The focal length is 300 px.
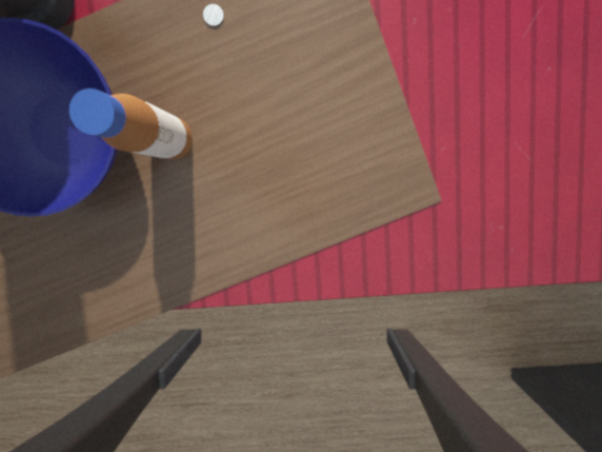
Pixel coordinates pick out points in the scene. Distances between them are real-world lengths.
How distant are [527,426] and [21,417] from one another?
6.844 ft

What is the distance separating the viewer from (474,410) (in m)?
0.073

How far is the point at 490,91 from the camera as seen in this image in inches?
11.97

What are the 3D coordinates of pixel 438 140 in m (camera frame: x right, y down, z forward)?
(0.145, -0.090, 0.313)

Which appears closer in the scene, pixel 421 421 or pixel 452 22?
pixel 452 22

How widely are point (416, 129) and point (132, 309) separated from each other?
1.208ft

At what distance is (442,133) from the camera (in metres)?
0.312

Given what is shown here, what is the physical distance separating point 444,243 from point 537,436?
1.488 metres

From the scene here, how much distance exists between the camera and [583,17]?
291 millimetres

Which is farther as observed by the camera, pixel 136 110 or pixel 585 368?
pixel 585 368

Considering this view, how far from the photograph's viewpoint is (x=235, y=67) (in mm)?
311

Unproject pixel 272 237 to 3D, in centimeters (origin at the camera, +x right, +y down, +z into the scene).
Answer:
(-3.1, 1.2, 33.3)

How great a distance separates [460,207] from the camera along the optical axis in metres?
0.321

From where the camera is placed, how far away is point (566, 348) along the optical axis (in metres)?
1.177

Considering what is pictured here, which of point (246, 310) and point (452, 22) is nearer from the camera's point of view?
point (452, 22)

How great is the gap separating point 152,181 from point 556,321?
58.79 inches

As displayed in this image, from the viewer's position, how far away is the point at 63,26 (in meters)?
0.314
